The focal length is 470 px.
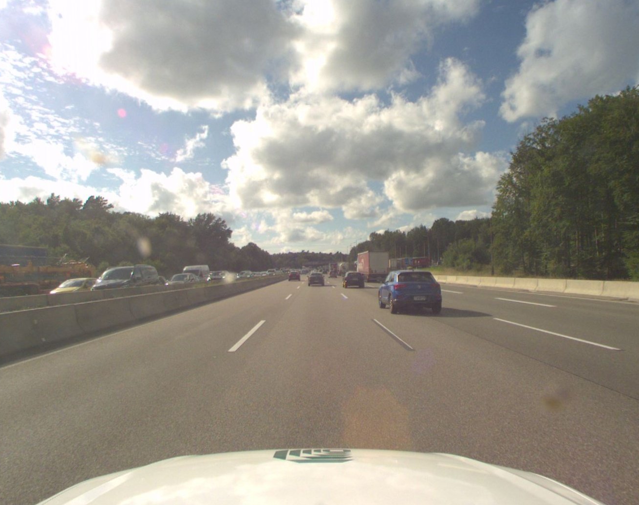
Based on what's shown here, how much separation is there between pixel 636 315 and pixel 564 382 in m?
10.8

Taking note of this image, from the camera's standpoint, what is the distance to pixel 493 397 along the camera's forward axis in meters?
5.52

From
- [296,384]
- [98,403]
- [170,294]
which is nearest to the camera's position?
[98,403]

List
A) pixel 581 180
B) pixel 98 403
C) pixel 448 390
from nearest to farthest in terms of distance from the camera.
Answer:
pixel 98 403
pixel 448 390
pixel 581 180

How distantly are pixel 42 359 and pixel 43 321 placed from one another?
7.40ft

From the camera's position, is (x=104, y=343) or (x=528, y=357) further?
(x=104, y=343)

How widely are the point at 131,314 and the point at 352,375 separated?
10802 mm

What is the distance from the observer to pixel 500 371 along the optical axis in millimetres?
6971

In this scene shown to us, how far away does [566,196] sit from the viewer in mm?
70689

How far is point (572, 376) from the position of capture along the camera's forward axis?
260 inches

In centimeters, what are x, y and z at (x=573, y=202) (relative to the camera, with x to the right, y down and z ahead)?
(3785, -727, 7219)

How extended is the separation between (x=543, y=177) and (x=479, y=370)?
74.6 meters

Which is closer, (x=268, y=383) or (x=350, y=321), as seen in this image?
(x=268, y=383)

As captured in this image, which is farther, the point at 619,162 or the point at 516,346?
the point at 619,162

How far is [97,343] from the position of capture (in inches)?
414

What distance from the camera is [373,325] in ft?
43.5

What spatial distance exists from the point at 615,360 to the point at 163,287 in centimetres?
1963

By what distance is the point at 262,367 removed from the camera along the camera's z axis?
755 cm

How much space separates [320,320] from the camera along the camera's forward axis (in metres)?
14.9

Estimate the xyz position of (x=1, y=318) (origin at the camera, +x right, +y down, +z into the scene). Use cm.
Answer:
(-624, 129, 900)

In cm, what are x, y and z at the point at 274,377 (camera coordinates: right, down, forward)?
(-67, 181, 679)

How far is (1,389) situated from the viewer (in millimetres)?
6242

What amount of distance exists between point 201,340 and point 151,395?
4.84 m
